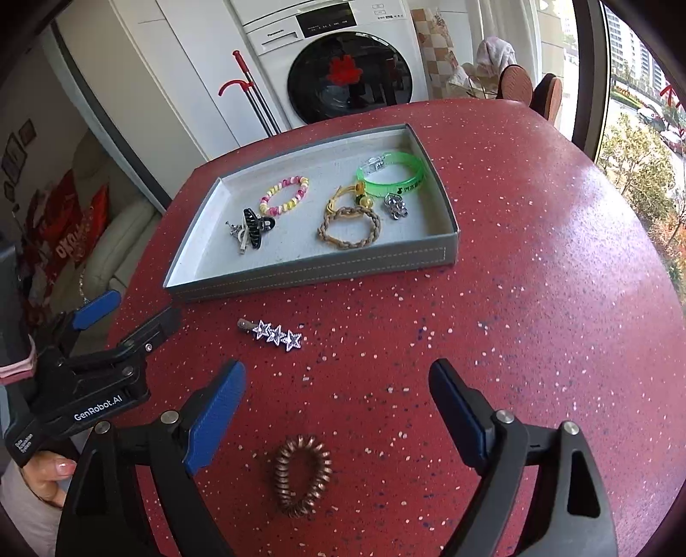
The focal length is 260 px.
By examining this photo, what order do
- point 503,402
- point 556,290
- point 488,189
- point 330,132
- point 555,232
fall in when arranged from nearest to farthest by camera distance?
point 503,402, point 556,290, point 555,232, point 488,189, point 330,132

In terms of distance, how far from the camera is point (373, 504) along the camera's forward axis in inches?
4.90

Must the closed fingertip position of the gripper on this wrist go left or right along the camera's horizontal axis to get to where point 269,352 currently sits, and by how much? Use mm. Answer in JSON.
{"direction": "left", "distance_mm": 55}

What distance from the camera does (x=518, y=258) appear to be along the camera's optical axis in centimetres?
18.2

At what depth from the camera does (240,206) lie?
339 mm

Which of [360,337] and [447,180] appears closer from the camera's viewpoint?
[360,337]

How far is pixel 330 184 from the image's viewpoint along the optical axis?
296 mm

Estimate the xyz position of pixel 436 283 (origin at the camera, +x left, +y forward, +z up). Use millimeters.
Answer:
(-78, 195, 7)

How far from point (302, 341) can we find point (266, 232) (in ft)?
0.464

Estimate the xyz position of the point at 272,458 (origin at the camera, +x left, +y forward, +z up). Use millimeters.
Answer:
(46, 158, -119)

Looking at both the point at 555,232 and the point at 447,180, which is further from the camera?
the point at 447,180

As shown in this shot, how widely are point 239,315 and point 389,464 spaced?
0.593 feet

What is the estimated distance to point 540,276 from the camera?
6.56 inches

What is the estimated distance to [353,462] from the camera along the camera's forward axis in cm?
14.4

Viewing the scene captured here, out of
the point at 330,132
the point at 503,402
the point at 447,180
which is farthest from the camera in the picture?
the point at 330,132

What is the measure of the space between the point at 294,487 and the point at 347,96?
1.152 m

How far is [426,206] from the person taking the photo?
0.233 meters

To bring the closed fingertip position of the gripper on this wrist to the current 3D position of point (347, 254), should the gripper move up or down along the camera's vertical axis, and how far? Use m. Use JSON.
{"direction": "up", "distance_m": 0.064}

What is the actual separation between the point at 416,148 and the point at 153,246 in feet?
1.489

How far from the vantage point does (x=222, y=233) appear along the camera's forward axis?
1.042ft

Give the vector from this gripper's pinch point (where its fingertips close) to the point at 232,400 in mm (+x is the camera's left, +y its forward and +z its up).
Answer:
(42, -37, -6)

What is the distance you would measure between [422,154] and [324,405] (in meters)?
0.259

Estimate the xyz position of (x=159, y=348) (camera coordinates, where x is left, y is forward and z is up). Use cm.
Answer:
(20.2, 25.0, -6.4)

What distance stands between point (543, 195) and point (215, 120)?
1.151m

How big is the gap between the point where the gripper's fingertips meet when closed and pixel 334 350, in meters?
0.062

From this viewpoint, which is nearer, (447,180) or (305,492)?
(305,492)

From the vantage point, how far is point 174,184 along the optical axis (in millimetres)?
847
